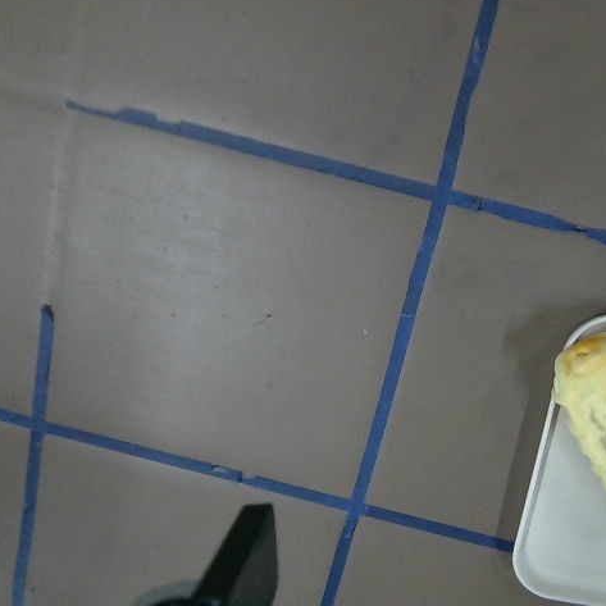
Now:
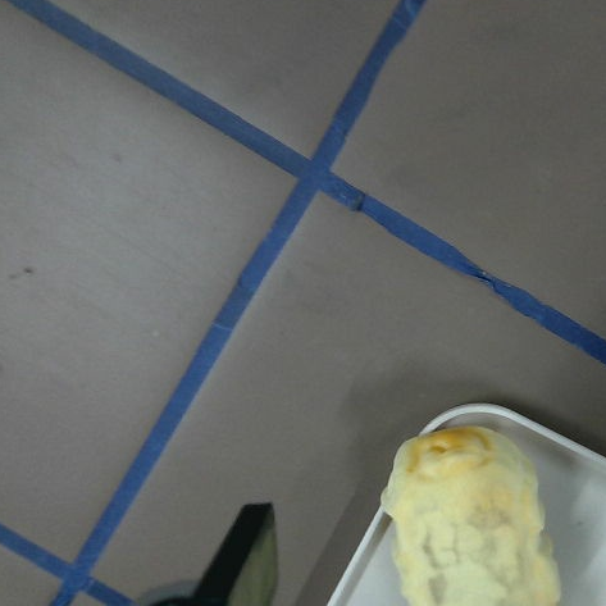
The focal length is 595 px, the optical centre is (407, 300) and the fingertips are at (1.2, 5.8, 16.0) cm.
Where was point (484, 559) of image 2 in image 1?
out of view
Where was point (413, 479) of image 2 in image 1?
[572, 378]
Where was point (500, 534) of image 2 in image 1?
out of view
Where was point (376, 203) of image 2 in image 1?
[489, 201]
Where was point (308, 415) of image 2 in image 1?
[482, 358]
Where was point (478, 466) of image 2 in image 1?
out of view
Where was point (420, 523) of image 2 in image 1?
[584, 404]
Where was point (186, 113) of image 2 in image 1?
[344, 180]
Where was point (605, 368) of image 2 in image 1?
out of view
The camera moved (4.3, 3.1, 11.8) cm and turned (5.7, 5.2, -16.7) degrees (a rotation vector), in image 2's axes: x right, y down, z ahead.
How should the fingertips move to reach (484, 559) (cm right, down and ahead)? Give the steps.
Match in image 1: out of view, so can't triangulate
Estimated depth: about 24.6 cm
Right of the camera = (x - centre x) * depth / focal length = (484 - 407) * 24.6 / 595 = 3.2 cm
Down from the camera = (y - centre y) * depth / focal length = (559 - 300) * 24.6 / 595 = 10.7 cm
Offset = (right, down, depth) - fingertips = (3.2, 10.7, 24.6) - (1.2, 5.8, 16.0) = (2.0, 4.9, 8.6) cm
Is that point where the fingertips would close? no
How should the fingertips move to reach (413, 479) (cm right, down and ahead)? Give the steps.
Match in image 1: (572, 378)
Lens distortion: small
With the camera's turn undone = (572, 378) rotated by (-5.7, -5.2, 16.7) degrees = (481, 473)
Parallax in x = 481 - 413 = 68 px
Pixels from centre = 481 - 407 = 74 px
Depth = (focal length * move right - pixels from centre * move ahead) / parallax = (595 * 4.3 - 74 * 11.8) / 68 = (2558.5 - 873.2) / 68 = 1685.3 / 68 = 24.8 cm
Right of the camera = (x - centre x) * depth / focal length = (413 - 407) * 24.8 / 595 = 0.3 cm
Down from the camera = (y - centre y) * depth / focal length = (479 - 300) * 24.8 / 595 = 7.5 cm
Offset = (right, down, depth) - fingertips = (0.3, 7.5, 24.8) - (1.2, 5.8, 16.0) = (-0.9, 1.7, 8.8) cm
Is that point where the fingertips would close? no
